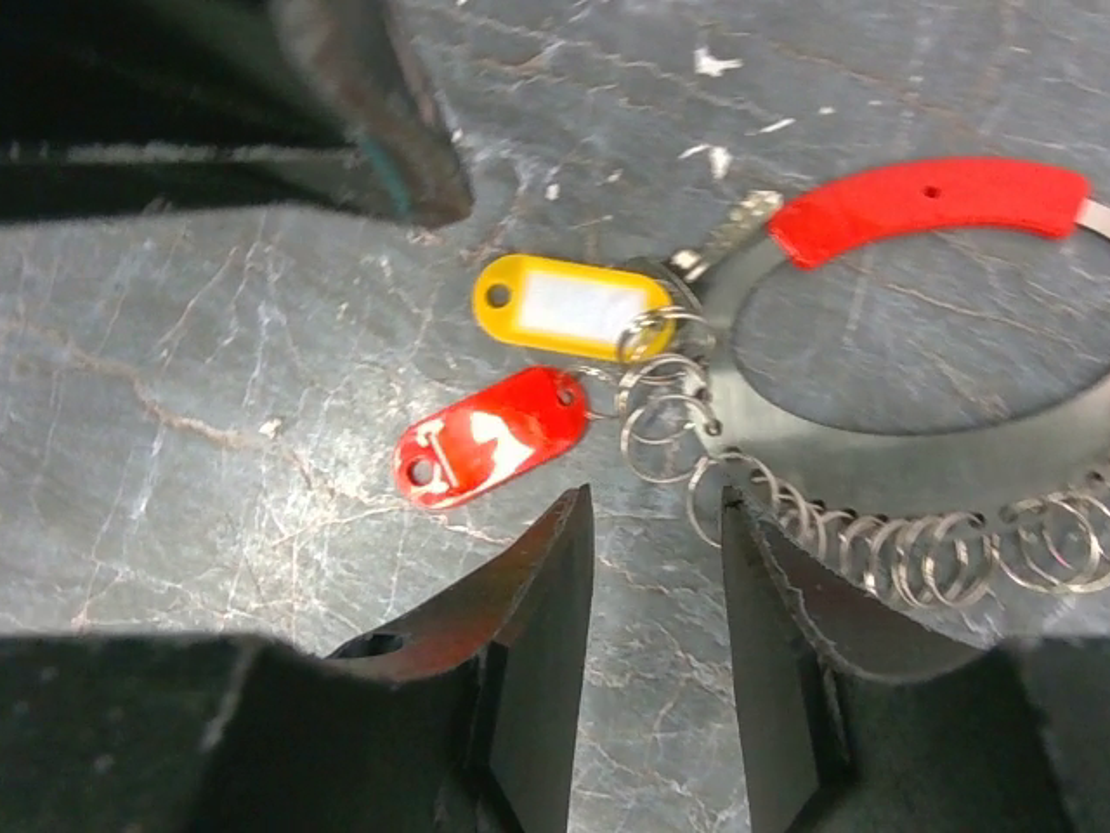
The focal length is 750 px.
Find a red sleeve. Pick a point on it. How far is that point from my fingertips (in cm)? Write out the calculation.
Where the fingertips would meet: at (656, 503), depth ≈ 15.0 cm
Red sleeve: at (930, 200), depth ≈ 18.5 cm
Ahead = object depth − fingertip depth = 18.5 − 15.0 = 3.5 cm
Right of the fingertips ≈ 6.8 cm
Down from the fingertips ≈ -7.1 cm
Straight-line distance = √(ahead² + right² + down²) = √(3.5² + 6.8² + (-7.1)²) = 10.4 cm
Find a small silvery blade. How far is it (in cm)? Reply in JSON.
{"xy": [731, 226], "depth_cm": 18.7}
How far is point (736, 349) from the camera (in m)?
0.187
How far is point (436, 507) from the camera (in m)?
0.180
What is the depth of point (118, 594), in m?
0.178
